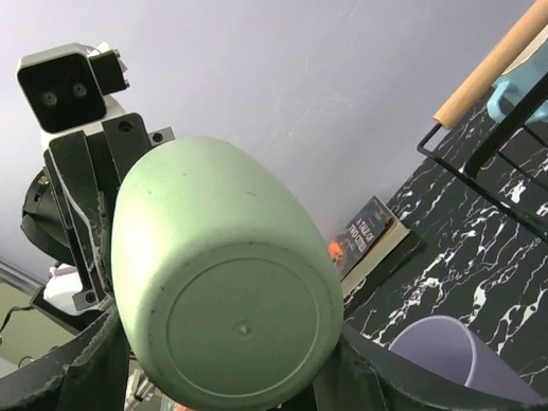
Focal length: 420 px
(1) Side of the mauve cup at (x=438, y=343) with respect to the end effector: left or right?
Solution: right
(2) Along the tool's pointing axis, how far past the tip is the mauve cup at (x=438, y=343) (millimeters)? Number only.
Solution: 83
